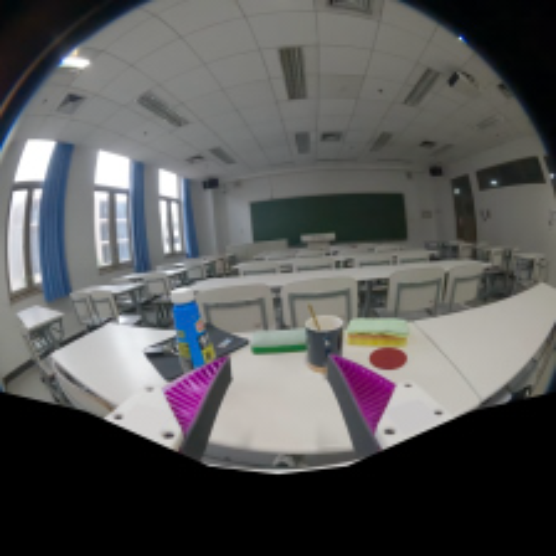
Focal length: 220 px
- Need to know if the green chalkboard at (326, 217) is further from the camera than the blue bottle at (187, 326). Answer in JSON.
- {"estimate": true}
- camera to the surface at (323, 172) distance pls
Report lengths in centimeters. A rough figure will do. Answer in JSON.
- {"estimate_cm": 615}
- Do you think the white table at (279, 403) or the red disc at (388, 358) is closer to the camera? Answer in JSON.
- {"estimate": "white table"}
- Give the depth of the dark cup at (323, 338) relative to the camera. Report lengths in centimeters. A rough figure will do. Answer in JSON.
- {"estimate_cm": 41}
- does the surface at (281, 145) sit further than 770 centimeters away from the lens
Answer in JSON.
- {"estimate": false}
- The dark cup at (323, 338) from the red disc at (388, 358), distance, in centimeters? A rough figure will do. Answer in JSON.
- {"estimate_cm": 17}
